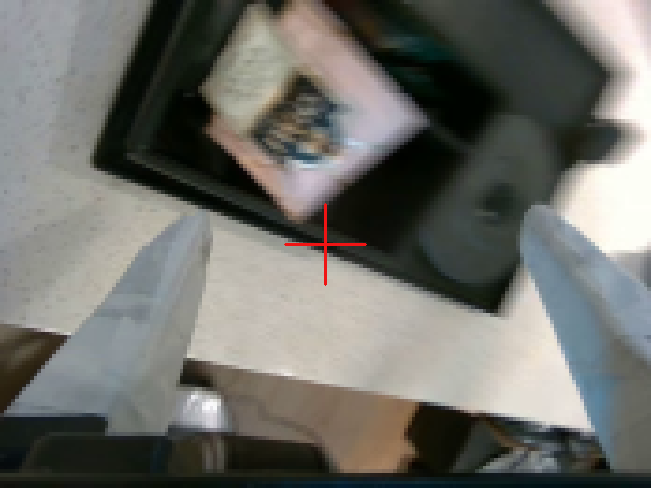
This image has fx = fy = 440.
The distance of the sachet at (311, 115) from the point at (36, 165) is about 6.1 inches.
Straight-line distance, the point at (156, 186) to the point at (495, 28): 10.7 inches.
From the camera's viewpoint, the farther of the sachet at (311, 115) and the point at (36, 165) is the point at (36, 165).
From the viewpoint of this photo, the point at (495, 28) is 13.2 inches away.
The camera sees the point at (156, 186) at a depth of 10.0 inches.
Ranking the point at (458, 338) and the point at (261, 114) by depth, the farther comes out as the point at (458, 338).
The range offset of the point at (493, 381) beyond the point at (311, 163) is 9.9 inches.
